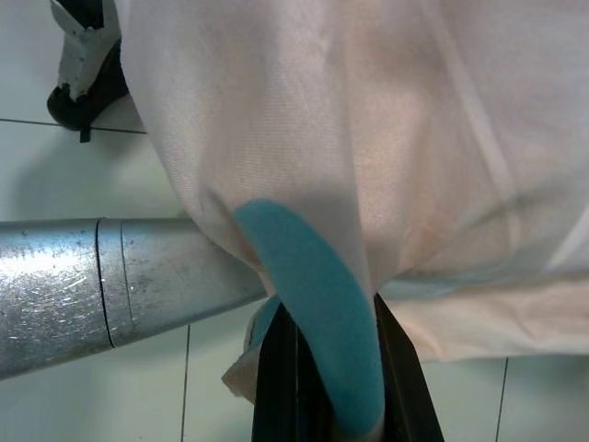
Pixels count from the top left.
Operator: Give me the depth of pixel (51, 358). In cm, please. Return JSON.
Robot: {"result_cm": 19.0}
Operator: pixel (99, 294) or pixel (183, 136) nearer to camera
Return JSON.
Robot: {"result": "pixel (183, 136)"}
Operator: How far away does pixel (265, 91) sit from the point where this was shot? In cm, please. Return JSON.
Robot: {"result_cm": 7.4}
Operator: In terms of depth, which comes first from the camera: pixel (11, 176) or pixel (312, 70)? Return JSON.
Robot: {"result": "pixel (312, 70)"}
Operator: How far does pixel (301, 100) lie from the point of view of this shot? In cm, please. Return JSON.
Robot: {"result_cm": 7.1}
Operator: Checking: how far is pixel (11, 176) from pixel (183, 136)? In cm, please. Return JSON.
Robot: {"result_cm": 74.1}
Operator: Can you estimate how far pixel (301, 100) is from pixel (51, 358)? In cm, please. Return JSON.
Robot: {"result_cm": 19.8}
